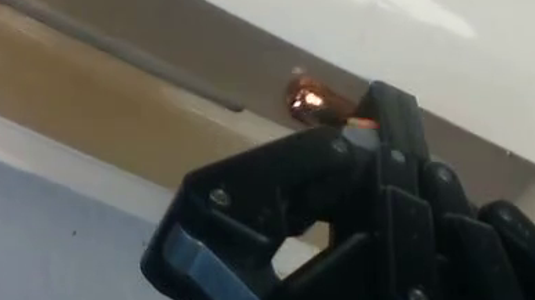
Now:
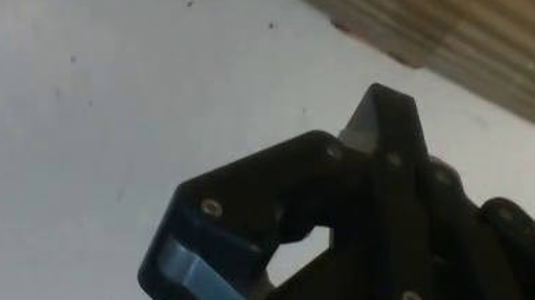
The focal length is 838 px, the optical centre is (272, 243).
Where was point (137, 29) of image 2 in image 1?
[31, 258]
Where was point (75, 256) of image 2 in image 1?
out of view
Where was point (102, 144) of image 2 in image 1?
out of view
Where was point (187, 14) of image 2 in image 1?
[71, 242]
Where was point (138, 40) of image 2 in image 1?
[33, 267]
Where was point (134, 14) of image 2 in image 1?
[28, 246]
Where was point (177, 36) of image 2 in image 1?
[65, 261]
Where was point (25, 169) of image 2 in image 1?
out of view
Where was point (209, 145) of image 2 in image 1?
out of view
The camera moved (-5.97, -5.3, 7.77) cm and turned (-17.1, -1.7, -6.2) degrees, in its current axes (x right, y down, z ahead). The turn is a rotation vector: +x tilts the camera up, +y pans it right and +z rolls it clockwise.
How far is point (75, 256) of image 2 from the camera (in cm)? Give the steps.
Same point in image 1: out of view, so can't triangulate
Depth ≈ 56.9 cm
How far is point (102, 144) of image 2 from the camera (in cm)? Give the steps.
Same point in image 1: out of view, so can't triangulate
Depth ≈ 50.6 cm
